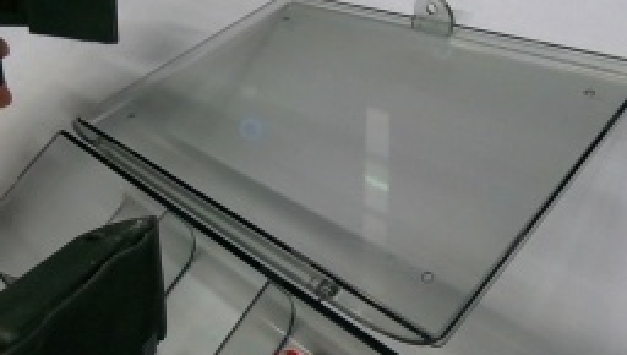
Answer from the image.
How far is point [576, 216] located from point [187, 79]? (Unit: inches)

8 in

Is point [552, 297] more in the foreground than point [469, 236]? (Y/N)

Y

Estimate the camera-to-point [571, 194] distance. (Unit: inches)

6 in

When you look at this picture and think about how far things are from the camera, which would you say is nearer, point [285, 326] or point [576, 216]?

point [576, 216]

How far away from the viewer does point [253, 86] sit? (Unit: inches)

10 in

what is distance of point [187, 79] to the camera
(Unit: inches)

11 in

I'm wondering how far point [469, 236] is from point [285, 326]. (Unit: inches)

3 in

